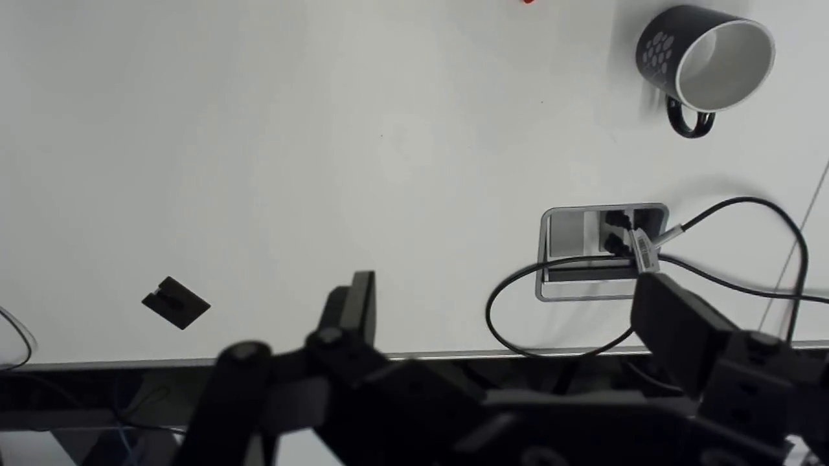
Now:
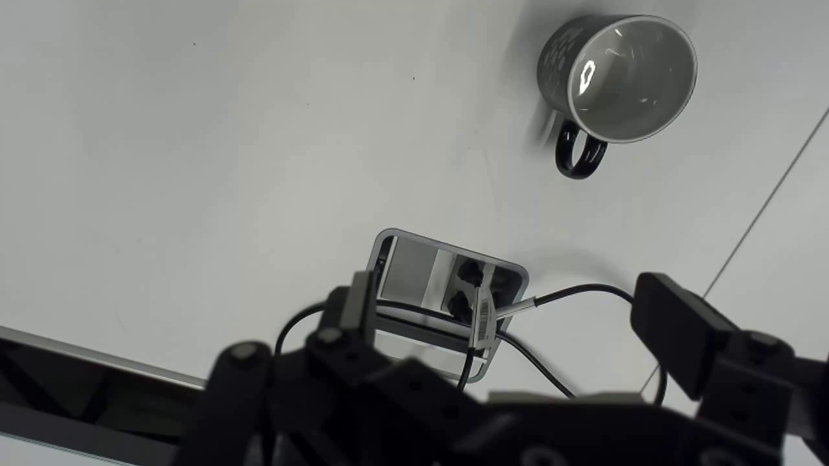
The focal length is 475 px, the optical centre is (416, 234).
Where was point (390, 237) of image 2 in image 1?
[550, 214]
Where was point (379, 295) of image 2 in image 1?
[552, 256]
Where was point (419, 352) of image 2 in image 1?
[595, 288]
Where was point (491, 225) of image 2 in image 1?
[627, 182]
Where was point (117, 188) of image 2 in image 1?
[353, 242]
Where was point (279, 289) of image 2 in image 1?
[478, 274]
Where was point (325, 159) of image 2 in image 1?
[491, 177]
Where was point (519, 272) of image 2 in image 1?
[658, 207]
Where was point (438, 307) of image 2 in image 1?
[597, 250]
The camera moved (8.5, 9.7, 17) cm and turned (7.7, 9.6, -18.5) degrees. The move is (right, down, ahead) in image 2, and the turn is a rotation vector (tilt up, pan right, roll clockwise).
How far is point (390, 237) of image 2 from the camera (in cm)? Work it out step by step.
Match in image 1: (550, 214)
Lens distortion: small
Corrected for the turn = (550, 214) rotated by (-7.7, -9.6, 18.5) degrees = (459, 307)
Shift in y = 307 - 237 = 70 px
Pixels from centre = 307 - 234 = 73 px
Depth = (focal length * move down - pixels from centre * move ahead) / shift = (475 * 9.7 - 73 * 17) / 70 = (4607.5 - 1241) / 70 = 3366.5 / 70 = 48.1 cm
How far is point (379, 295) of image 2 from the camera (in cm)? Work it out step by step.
Match in image 1: (552, 256)
Lens distortion: small
Corrected for the turn = (552, 256) rotated by (-7.7, -9.6, 18.5) degrees = (448, 347)
Shift in x = 448 - 379 = 69 px
Pixels from centre = 448 - 416 = 32 px
Depth = (focal length * move right - pixels from centre * move ahead) / shift = (475 * 8.5 - 32 * 17) / 69 = (4037.5 - 544) / 69 = 3493.5 / 69 = 50.6 cm
